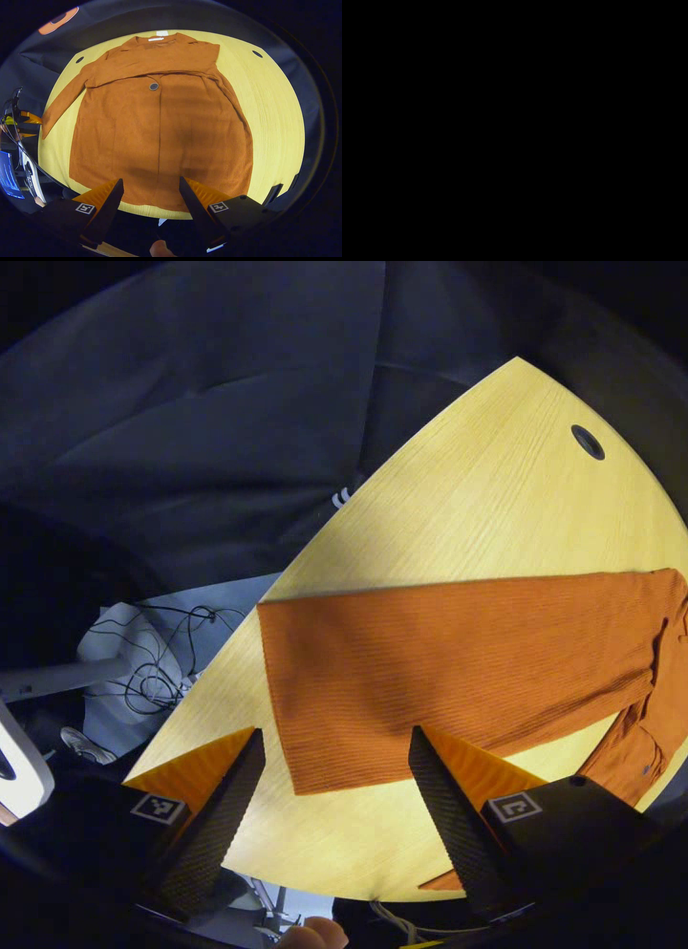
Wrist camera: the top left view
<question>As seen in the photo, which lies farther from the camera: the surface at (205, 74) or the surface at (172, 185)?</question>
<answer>The surface at (205, 74)</answer>
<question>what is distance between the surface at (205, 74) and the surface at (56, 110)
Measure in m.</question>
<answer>Around 0.526 m</answer>
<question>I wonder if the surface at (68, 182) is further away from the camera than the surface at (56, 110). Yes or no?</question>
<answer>No</answer>
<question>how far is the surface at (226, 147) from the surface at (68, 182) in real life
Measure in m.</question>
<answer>Around 0.470 m</answer>
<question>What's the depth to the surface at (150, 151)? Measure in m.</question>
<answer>Around 0.221 m</answer>
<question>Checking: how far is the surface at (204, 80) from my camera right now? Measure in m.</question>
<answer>Around 0.252 m</answer>
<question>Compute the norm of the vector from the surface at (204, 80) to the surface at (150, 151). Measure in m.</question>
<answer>Around 0.223 m</answer>
